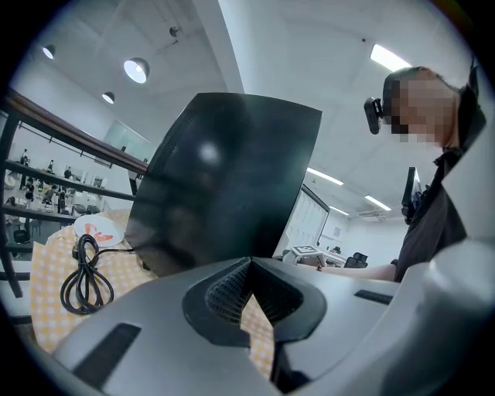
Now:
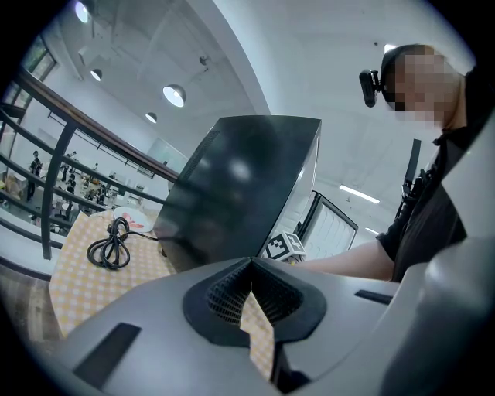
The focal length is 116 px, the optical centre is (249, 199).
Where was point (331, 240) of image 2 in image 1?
[307, 223]
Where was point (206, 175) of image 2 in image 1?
[184, 166]
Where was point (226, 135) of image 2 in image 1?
[207, 116]
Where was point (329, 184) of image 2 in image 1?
hidden
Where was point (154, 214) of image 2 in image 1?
[121, 216]
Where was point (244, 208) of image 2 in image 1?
[244, 208]
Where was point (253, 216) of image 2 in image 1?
[256, 217]
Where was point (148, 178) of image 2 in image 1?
[106, 168]
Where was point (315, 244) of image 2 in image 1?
[295, 227]
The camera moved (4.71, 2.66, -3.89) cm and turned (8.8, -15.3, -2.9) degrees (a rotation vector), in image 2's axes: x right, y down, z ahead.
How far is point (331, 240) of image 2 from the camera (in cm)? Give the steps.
Same point in image 1: (307, 223)
Lens distortion: too large to triangulate
Depth by eye: about 54.8 cm
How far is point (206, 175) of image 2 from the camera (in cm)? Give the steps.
Same point in image 1: (184, 166)
Lens distortion: too large to triangulate
Depth by eye: about 28.5 cm
